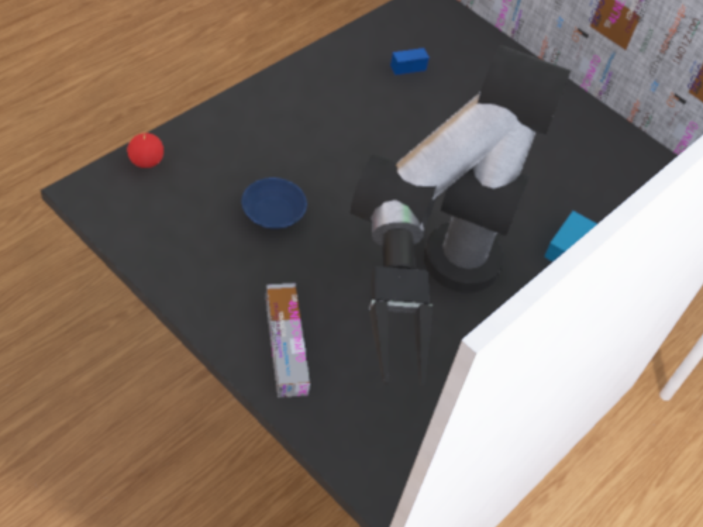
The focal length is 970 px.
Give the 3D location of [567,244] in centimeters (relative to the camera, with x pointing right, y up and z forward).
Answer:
(37.9, 3.4, 169.4)

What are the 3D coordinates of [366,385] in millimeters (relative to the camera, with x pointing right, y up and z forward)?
(24, -191, 1525)

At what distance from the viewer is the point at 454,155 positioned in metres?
1.450

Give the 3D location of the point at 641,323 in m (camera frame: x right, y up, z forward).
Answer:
(0.522, -0.108, 1.736)

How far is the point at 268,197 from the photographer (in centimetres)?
172.4

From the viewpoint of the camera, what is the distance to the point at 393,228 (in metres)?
1.462

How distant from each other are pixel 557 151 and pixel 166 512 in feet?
3.690

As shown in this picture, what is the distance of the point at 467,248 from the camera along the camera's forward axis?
1603 millimetres

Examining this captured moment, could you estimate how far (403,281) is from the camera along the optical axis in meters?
1.428

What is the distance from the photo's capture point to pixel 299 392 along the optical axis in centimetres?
149.0

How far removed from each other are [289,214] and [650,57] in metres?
0.767

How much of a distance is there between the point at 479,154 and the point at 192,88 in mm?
1625

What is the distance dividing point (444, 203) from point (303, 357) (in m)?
0.327

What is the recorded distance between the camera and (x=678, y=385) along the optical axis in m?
2.367

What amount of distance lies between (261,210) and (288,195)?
0.187ft

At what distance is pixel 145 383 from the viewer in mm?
2285

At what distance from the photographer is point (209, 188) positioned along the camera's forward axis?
1.728m

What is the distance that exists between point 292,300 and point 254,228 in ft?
0.619
